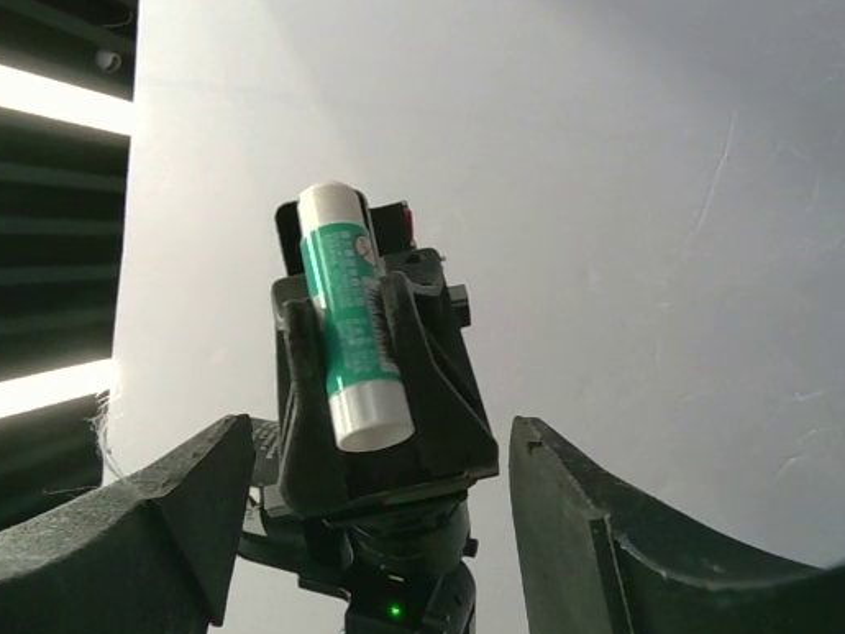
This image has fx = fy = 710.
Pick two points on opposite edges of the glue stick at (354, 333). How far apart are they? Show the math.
Real size ≈ 7.5 cm
Endpoints: (326, 185), (377, 449)
Apparent size = √((377 − 326)² + (449 − 185)²) = 269 px
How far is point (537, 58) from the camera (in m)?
0.651
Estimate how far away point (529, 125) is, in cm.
66.1
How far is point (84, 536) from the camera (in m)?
0.083
